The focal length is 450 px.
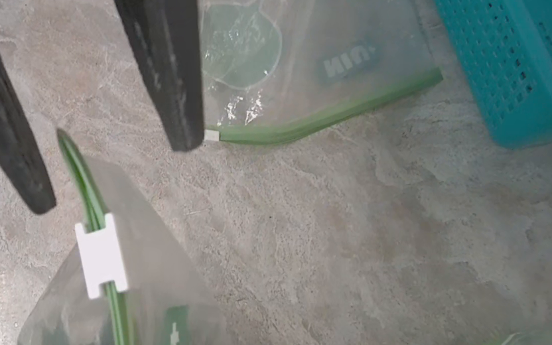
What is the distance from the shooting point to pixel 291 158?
458 mm

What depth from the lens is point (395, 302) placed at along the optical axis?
0.424m

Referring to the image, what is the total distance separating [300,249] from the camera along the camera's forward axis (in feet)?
1.395

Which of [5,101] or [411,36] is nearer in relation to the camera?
[5,101]

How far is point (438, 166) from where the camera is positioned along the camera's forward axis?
1.582ft

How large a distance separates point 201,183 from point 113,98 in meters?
0.127

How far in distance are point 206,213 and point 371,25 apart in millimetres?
245

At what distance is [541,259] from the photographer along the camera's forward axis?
465mm

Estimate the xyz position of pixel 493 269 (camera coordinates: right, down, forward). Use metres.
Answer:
(0.172, 0.080, 0.454)

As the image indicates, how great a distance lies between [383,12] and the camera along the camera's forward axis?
51.6 cm

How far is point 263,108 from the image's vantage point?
465 mm

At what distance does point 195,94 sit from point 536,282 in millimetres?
430

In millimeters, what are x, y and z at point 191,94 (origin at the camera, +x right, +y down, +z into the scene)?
(-19, -16, 101)

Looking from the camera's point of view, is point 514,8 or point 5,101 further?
point 514,8

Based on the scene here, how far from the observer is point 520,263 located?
0.460 m

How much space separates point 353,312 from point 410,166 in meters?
0.142

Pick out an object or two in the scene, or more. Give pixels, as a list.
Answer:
- zip-top bag [169,291]

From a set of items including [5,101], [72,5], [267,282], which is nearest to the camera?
[5,101]
